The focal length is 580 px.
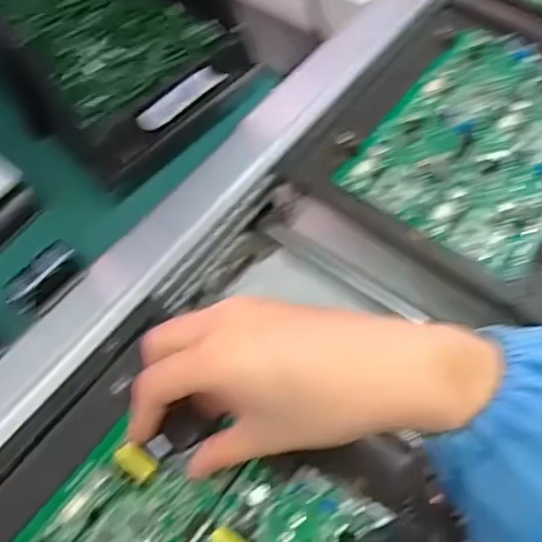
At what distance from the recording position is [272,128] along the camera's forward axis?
0.47 metres

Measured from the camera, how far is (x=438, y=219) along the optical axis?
0.42 meters

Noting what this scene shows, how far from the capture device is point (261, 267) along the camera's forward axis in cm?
52.4

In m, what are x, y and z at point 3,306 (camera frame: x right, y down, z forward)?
(-0.164, 0.021, 0.377)

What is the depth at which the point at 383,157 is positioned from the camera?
0.45 meters

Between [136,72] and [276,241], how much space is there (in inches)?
7.03

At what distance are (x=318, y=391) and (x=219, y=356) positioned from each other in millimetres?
47

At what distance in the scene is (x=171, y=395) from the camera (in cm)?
28.5

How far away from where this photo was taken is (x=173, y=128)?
0.42 metres

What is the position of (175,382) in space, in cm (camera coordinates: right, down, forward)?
(-4.3, 5.1, 27.7)

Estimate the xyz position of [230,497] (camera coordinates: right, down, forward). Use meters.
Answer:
(-0.022, 0.125, 0.340)

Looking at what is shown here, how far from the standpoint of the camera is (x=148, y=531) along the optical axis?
0.33m

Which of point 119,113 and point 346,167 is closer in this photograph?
point 119,113

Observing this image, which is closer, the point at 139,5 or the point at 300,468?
the point at 300,468

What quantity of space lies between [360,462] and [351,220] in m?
0.18

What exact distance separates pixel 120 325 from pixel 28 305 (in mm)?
58

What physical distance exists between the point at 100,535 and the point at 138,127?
246 millimetres

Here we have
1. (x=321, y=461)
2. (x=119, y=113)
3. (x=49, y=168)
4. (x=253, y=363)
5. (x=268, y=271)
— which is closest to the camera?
(x=253, y=363)

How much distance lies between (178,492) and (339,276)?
8.91 inches

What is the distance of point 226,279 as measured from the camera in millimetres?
518

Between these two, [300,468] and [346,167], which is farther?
[346,167]

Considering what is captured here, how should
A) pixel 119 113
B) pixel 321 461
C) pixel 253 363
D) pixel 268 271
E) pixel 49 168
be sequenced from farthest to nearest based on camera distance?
pixel 268 271
pixel 49 168
pixel 119 113
pixel 321 461
pixel 253 363

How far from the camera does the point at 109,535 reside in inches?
13.19
